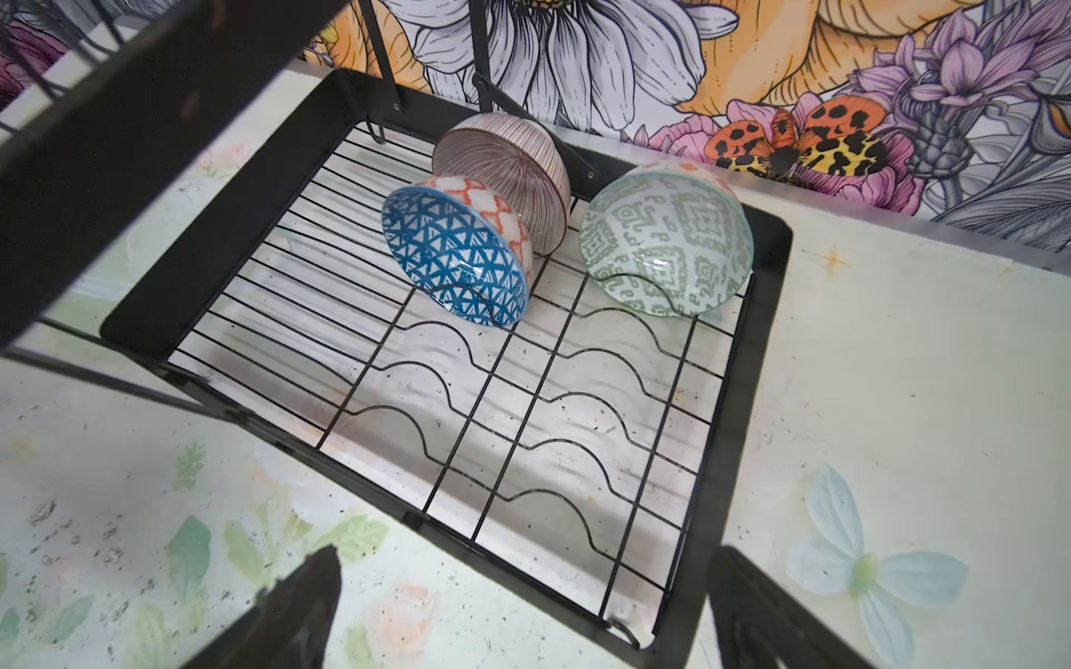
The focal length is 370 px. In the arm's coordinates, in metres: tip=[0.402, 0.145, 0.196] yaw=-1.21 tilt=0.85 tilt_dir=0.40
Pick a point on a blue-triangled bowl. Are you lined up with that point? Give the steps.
Blue-triangled bowl: pixel (452, 255)
Spot straight below the gripper: (532, 535)
Offset right in the image ≈ -0.064 m
Offset up in the image ≈ 0.199 m
Image right, in the arm's axes = (cos(yaw), sin(yaw)) = (cos(-1.21), sin(-1.21)) = (0.353, -0.936)
Image up, in the arm's axes = (-sin(yaw), cos(yaw)) = (0.936, 0.353)
Move = offset right × image right + offset up × image up = -0.064 × (0.353, -0.936) + 0.199 × (0.936, 0.353) = (0.164, 0.130) m
Target = tip + move = (0.402, 0.145) + (0.164, 0.130) = (0.566, 0.275) m
Distance to move = √(0.164² + 0.130²) = 0.209 m
Lined up (within 0.02 m)? 0.209 ≥ 0.02, so no
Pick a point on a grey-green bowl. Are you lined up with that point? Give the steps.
Grey-green bowl: pixel (667, 243)
Spot straight below the gripper: (532, 535)
Offset right in the image ≈ 0.114 m
Offset up in the image ≈ 0.205 m
Image right, in the arm's axes = (cos(yaw), sin(yaw)) = (cos(-1.21), sin(-1.21)) = (0.353, -0.936)
Image up, in the arm's axes = (-sin(yaw), cos(yaw)) = (0.936, 0.353)
Move = offset right × image right + offset up × image up = 0.114 × (0.353, -0.936) + 0.205 × (0.936, 0.353) = (0.232, -0.034) m
Target = tip + move = (0.402, 0.145) + (0.232, -0.034) = (0.634, 0.111) m
Distance to move = √(0.232² + (-0.034)²) = 0.234 m
Lined up (within 0.02 m)? 0.234 ≥ 0.02, so no
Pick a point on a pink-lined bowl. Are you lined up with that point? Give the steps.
Pink-lined bowl: pixel (509, 168)
Spot straight below the gripper: (532, 535)
Offset right in the image ≈ -0.016 m
Offset up in the image ≈ 0.266 m
Image right, in the arm's axes = (cos(yaw), sin(yaw)) = (cos(-1.21), sin(-1.21)) = (0.353, -0.936)
Image up, in the arm's axes = (-sin(yaw), cos(yaw)) = (0.936, 0.353)
Move = offset right × image right + offset up × image up = -0.016 × (0.353, -0.936) + 0.266 × (0.936, 0.353) = (0.243, 0.109) m
Target = tip + move = (0.402, 0.145) + (0.243, 0.109) = (0.645, 0.254) m
Distance to move = √(0.243² + 0.109²) = 0.266 m
Lined up (within 0.02 m)? 0.266 ≥ 0.02, so no
